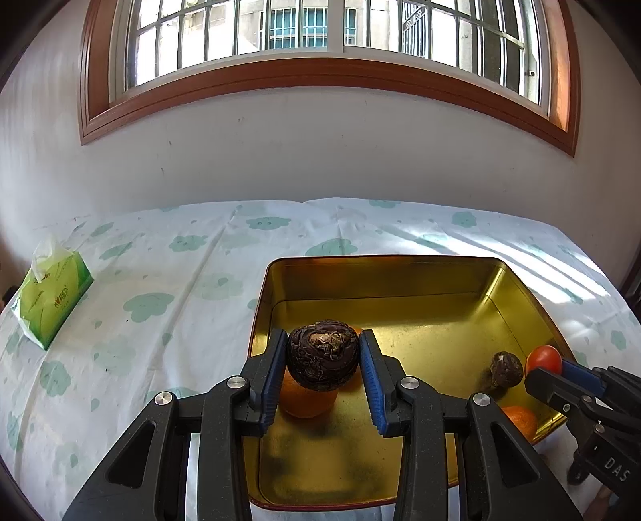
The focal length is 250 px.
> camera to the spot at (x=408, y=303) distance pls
It's 8.9 inches away.
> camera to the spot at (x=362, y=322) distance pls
It's 8.3 inches away.
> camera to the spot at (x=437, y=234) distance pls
It's 13.6 inches away.
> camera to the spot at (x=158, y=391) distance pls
It's 5.7 inches away.
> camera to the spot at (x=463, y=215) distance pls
It's 15.8 inches away.
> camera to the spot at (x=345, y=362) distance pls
It's 4.2 inches away.
